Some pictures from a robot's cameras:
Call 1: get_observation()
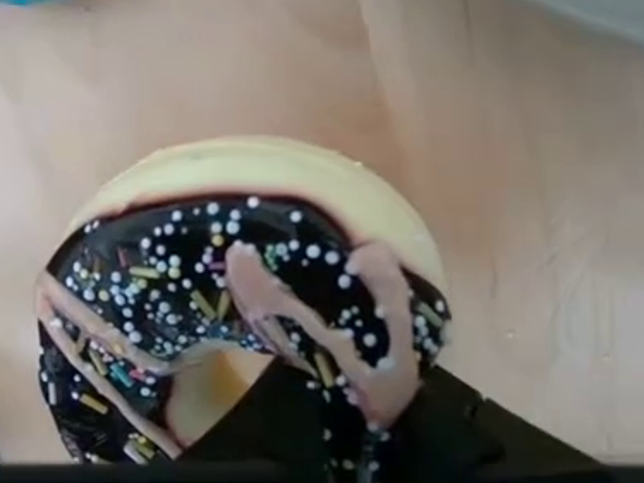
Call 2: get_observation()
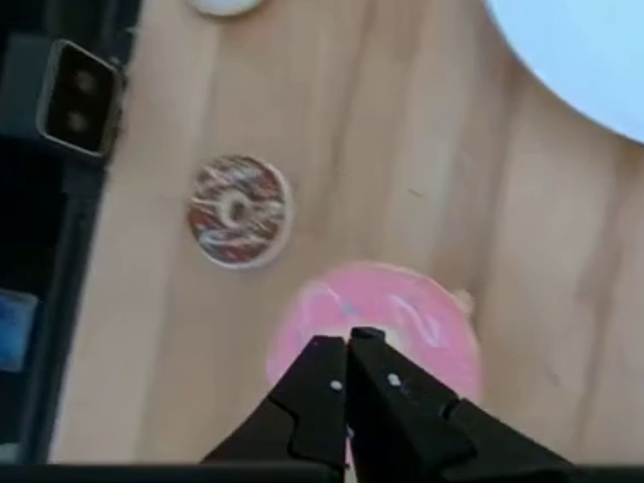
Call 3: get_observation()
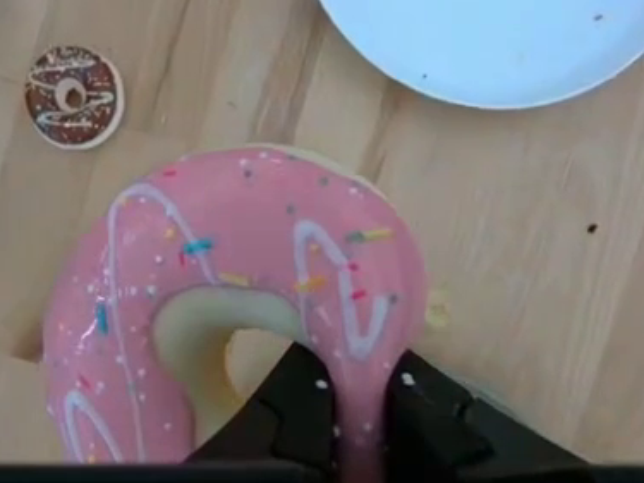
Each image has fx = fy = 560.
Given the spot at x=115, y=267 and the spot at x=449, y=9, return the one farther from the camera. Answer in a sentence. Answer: Ranking the spot at x=115, y=267 and the spot at x=449, y=9 by depth, the farther comes out as the spot at x=449, y=9.
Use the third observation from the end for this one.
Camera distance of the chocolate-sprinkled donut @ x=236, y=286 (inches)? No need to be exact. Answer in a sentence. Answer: The estimated depth of the chocolate-sprinkled donut @ x=236, y=286 from the camera is 3 inches.
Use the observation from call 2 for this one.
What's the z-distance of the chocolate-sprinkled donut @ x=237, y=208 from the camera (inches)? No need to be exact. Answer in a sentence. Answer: The distance between the lens and the chocolate-sprinkled donut @ x=237, y=208 is 9 inches.
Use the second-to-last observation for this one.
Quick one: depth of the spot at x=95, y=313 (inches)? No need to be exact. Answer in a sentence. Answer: In camera coordinates, the spot at x=95, y=313 has a depth of 10 inches.
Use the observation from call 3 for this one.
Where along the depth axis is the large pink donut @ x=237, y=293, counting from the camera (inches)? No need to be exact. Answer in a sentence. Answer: Looking through the camera, the large pink donut @ x=237, y=293 is about 4 inches away.
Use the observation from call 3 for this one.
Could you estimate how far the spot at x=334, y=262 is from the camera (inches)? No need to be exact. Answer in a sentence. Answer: The range from the camera to the spot at x=334, y=262 is 3 inches.
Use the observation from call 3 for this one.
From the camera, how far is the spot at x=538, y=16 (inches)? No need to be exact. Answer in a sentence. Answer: The camera depth at the spot at x=538, y=16 is 11 inches.
